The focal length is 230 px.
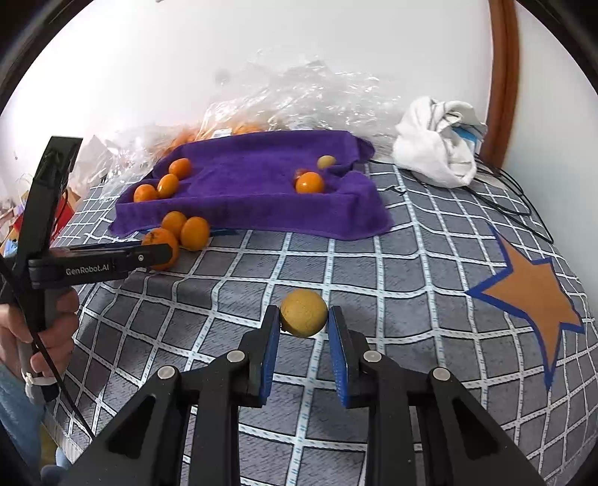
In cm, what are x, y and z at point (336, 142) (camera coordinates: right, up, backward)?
(5.2, 17.6, -33.3)

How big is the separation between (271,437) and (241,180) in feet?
0.989

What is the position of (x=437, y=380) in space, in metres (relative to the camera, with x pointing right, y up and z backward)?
(0.047, -0.044, -0.062)

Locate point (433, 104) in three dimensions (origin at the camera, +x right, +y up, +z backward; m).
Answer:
(0.208, 0.240, -0.268)

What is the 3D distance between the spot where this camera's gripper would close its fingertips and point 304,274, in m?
0.061

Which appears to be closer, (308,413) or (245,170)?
(308,413)

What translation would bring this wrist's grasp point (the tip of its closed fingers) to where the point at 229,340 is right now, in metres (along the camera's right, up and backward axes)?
(-0.055, -0.026, -0.022)

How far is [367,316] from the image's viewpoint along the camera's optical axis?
0.157 meters

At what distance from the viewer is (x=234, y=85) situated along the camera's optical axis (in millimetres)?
394

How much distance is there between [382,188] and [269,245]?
6.36 inches

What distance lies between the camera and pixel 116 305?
0.562ft

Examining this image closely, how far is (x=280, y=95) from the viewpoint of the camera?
0.407m

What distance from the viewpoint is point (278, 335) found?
4.22 inches

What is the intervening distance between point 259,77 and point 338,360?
0.537 meters

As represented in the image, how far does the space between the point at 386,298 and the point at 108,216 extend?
0.430 m

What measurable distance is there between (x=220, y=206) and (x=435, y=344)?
0.748 feet

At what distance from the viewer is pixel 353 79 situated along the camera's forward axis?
1.071ft

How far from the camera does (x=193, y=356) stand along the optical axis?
14.1cm

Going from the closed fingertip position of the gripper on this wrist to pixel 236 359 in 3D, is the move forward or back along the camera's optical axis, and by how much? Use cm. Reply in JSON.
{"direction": "back", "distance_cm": 5.2}

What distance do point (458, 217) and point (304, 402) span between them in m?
0.250

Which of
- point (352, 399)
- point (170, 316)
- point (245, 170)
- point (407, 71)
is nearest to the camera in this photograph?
point (352, 399)

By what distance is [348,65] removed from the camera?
1.212 ft

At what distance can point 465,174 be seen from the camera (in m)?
0.254

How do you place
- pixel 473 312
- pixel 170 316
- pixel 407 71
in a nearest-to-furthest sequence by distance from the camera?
pixel 473 312 → pixel 170 316 → pixel 407 71

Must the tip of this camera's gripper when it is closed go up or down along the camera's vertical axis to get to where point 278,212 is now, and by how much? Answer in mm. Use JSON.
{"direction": "up", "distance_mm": 77}

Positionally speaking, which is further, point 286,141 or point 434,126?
point 286,141

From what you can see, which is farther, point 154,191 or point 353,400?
point 154,191
